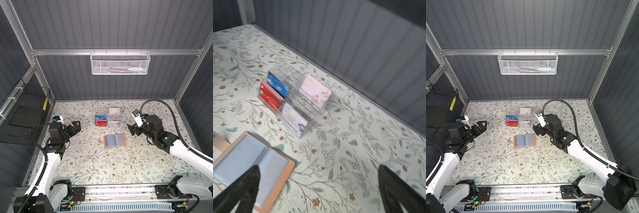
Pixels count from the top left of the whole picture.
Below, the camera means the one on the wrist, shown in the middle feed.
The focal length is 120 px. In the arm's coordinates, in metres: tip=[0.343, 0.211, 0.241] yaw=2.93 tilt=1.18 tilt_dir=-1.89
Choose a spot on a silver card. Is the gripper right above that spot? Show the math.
Silver card: pixel (293, 118)
Going straight down, the gripper lands at: (293, 197)
Error right in the picture: about -0.026 m
Error up in the picture: about 0.168 m
Picture right, in the arm's axes = (cos(yaw), sin(yaw)) = (cos(2.93), sin(2.93)) = (-0.978, 0.210)
Picture up, in the arm's axes = (-sin(yaw), cos(yaw)) = (-0.210, -0.978)
Move = error right * picture right + error up * picture up = -0.026 * (-0.978, 0.210) + 0.168 * (-0.210, -0.978) = (-0.010, -0.170) m
Goal = tip + move = (0.343, 0.211) + (-0.010, -0.170) = (0.333, 0.041) m
Length of the move = sqrt((-0.010)^2 + (-0.170)^2) = 0.170 m
Lined up (within 0.02 m)? 0.170 >= 0.02, so no
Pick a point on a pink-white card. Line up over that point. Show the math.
Pink-white card: pixel (315, 91)
Going straight down, the gripper lands at: (293, 197)
Error right in the picture: about 0.025 m
Error up in the picture: about 0.220 m
Picture right, in the arm's axes = (cos(yaw), sin(yaw)) = (cos(2.93), sin(2.93)) = (-0.978, 0.210)
Picture up, in the arm's axes = (-sin(yaw), cos(yaw)) = (-0.210, -0.978)
Move = error right * picture right + error up * picture up = 0.025 * (-0.978, 0.210) + 0.220 * (-0.210, -0.978) = (-0.071, -0.210) m
Goal = tip + move = (0.343, 0.211) + (-0.071, -0.210) = (0.272, 0.001) m
Length of the move = sqrt((-0.071)^2 + (-0.210)^2) = 0.222 m
Lined up already (within 0.02 m)? 0.222 >= 0.02, so no
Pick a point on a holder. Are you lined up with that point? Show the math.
Holder: pixel (244, 158)
Going straight down, the gripper lands at: (293, 197)
Error right in the picture: about -0.119 m
Error up in the picture: about 0.065 m
Picture right, in the arm's axes = (cos(yaw), sin(yaw)) = (cos(2.93), sin(2.93)) = (-0.978, 0.210)
Picture up, in the arm's axes = (-sin(yaw), cos(yaw)) = (-0.210, -0.978)
Move = error right * picture right + error up * picture up = -0.119 * (-0.978, 0.210) + 0.065 * (-0.210, -0.978) = (0.103, -0.089) m
Goal = tip + move = (0.343, 0.211) + (0.103, -0.089) = (0.446, 0.122) m
Length of the move = sqrt(0.103^2 + (-0.089)^2) = 0.136 m
Lined up (within 0.02 m)? 0.136 >= 0.02, so no
